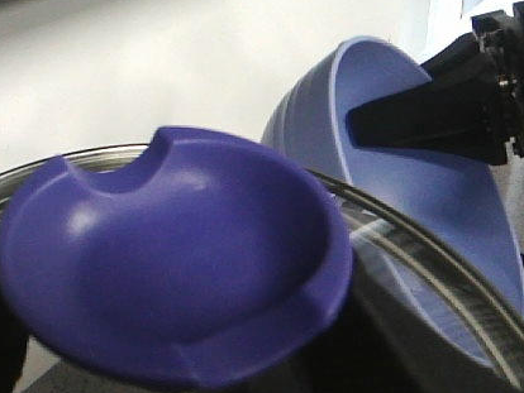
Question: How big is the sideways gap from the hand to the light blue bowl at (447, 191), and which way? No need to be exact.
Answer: 0.14 metres right

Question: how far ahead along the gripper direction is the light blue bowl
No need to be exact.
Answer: Approximately 0.18 metres

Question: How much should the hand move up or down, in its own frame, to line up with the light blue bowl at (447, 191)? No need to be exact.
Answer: 0.08 metres down

